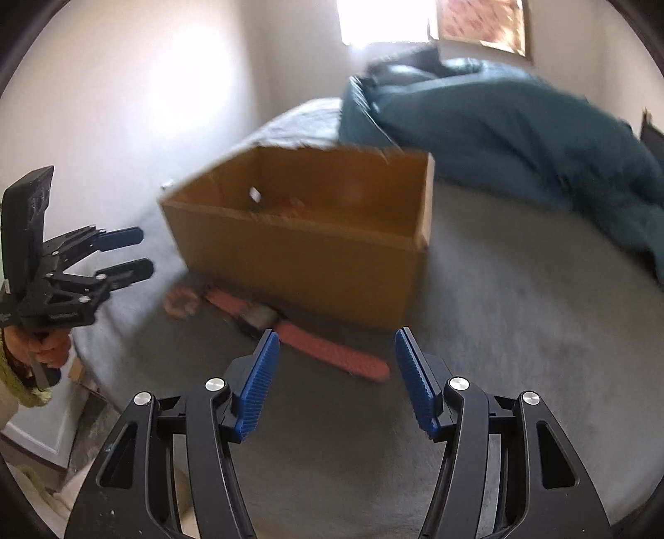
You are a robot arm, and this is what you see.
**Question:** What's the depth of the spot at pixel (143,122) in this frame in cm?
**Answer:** In camera coordinates, the spot at pixel (143,122) has a depth of 90.4 centimeters.

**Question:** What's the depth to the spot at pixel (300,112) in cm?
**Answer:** The spot at pixel (300,112) sits 99.5 centimeters from the camera.

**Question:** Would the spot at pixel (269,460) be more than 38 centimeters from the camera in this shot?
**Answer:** Nope.

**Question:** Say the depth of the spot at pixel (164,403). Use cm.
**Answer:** The z-distance from the camera to the spot at pixel (164,403) is 6.7 centimeters.

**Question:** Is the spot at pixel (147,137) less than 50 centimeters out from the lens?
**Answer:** Nope.

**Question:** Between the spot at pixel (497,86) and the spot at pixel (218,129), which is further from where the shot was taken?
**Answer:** In terms of distance to the camera, between the spot at pixel (218,129) and the spot at pixel (497,86) the larger belongs to the spot at pixel (218,129).

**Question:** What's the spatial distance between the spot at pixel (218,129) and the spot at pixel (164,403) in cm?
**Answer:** The direct distance between the spot at pixel (218,129) and the spot at pixel (164,403) works out to 188.7 centimeters.

